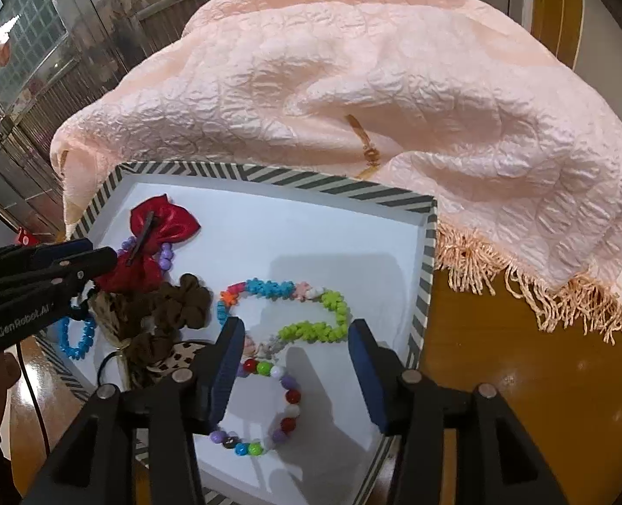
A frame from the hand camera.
How far is the spot at pixel (179,173) from where the picture was taken?
a) 22.8 centimetres
b) 38.6 centimetres
c) 8.0 centimetres
d) 13.5 centimetres
a
How far is the spot at pixel (221,383) from where the picture was taken?
a) 2.3 centimetres
b) 3.4 centimetres
c) 7.8 centimetres
d) 5.2 centimetres
c
How far is the spot at pixel (93,359) from where the picture was taken?
a) 17.1 centimetres
b) 24.2 centimetres
a
How far is the spot at pixel (464,76) from where the picture was taken?
a) 5.0 centimetres
b) 7.7 centimetres
c) 3.2 centimetres
d) 12.0 centimetres
d
